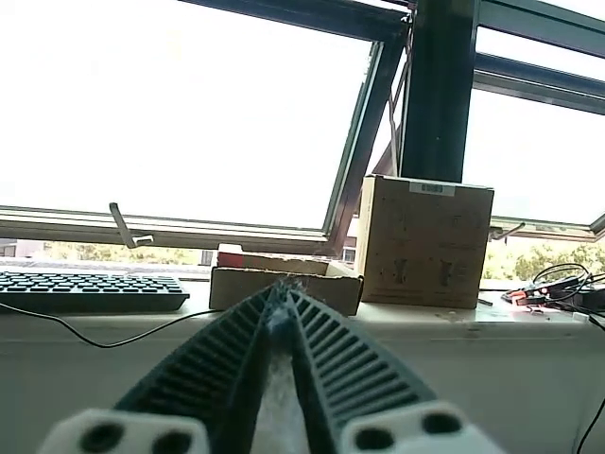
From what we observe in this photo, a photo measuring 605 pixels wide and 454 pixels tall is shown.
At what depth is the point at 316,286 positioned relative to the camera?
0.522 metres

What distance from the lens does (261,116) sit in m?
0.833

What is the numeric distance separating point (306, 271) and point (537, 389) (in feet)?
1.349

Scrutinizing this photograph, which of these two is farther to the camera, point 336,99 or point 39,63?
point 336,99

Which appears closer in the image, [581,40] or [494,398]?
[494,398]

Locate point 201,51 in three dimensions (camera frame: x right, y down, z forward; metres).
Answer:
(-0.177, -0.309, 0.752)

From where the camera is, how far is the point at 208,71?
0.770m

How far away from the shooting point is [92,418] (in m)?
0.075

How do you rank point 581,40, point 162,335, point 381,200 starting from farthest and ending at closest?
point 581,40 > point 381,200 > point 162,335

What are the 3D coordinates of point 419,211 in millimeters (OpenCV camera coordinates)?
(174, -24, 635)

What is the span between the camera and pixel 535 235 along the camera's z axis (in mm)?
1400

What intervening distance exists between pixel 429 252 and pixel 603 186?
1061mm

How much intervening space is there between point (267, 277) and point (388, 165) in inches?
18.70

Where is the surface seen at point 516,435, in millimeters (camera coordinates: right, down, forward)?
(342, 333, 683)

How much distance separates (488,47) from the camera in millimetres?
870

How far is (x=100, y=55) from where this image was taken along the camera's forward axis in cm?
71.7

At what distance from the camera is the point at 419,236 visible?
0.640 metres

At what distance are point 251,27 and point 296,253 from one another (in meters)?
0.475

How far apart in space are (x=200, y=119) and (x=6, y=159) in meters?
0.347

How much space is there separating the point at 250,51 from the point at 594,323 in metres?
0.731

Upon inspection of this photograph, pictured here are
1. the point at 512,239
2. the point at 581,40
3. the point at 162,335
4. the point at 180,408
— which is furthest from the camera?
the point at 512,239

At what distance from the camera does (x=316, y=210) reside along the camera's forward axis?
3.237 ft

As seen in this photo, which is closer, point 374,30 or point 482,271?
point 482,271
